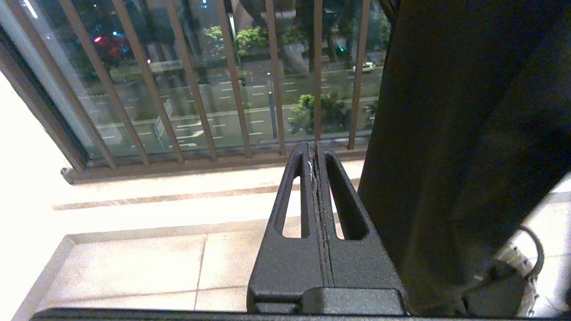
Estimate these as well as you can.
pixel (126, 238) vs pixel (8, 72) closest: pixel (8, 72)
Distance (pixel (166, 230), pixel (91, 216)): 11.2 inches
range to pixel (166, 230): 45.4 inches
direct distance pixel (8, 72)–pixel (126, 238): 27.1 inches
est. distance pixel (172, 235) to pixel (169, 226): 2.4 inches
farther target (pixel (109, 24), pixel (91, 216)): pixel (91, 216)
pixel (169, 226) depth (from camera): 44.7 inches
